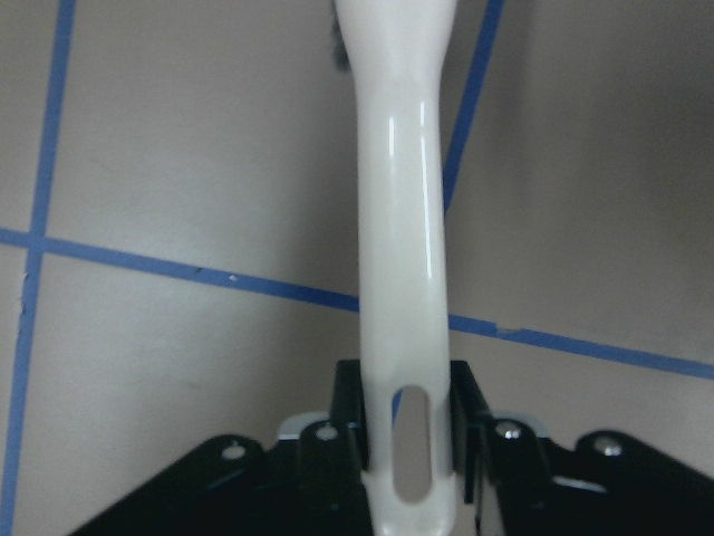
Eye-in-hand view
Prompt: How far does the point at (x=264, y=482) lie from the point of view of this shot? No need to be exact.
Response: 0.10m.

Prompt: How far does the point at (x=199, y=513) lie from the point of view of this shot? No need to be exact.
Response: 0.09m.

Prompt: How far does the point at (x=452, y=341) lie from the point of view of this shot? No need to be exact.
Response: 0.34m.

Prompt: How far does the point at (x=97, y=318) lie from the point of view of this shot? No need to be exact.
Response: 0.33m.

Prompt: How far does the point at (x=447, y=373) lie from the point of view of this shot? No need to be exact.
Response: 0.14m.

